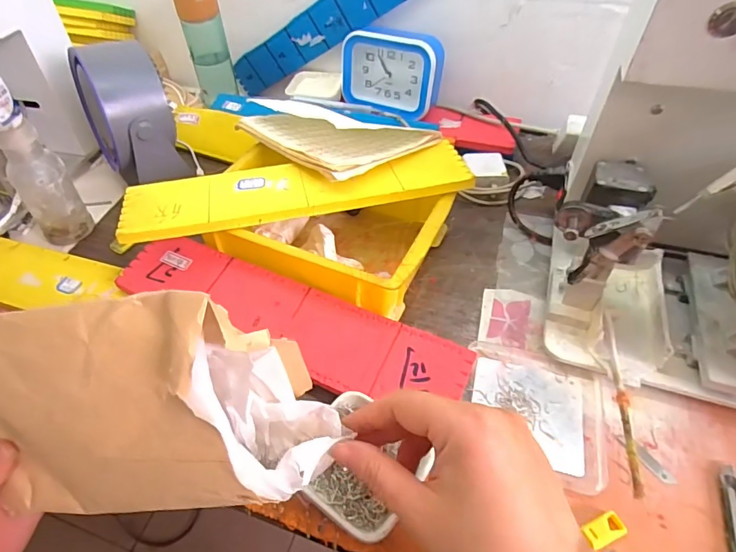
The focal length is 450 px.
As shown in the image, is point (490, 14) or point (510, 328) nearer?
point (510, 328)

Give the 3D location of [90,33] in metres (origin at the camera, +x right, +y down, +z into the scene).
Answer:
(-0.436, -0.381, 0.666)

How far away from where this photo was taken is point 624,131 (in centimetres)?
42.3

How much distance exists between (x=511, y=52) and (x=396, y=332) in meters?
0.436

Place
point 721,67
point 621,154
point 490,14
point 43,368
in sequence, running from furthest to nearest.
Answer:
point 490,14 → point 621,154 → point 721,67 → point 43,368

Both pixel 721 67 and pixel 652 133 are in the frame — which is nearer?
pixel 721 67

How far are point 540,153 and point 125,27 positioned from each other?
2.244 feet

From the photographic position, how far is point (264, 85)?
0.738m

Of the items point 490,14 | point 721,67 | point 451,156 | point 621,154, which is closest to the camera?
point 721,67

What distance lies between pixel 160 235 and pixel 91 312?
0.754 feet

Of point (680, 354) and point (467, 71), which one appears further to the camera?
point (467, 71)

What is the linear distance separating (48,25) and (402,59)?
0.448 meters

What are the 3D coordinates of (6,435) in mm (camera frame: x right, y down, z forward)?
(-216, 95, 249)

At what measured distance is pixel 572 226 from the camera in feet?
1.150

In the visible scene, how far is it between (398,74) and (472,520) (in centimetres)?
58.1

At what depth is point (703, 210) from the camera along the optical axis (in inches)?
18.80

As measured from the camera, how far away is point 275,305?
0.421 meters

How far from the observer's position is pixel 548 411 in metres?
0.382

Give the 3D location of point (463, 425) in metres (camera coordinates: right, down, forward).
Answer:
(0.043, 0.070, 0.218)

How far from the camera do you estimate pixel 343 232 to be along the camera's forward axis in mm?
530

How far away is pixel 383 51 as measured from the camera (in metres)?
0.625

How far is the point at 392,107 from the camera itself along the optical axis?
656 millimetres

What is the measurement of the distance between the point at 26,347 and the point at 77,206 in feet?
1.229
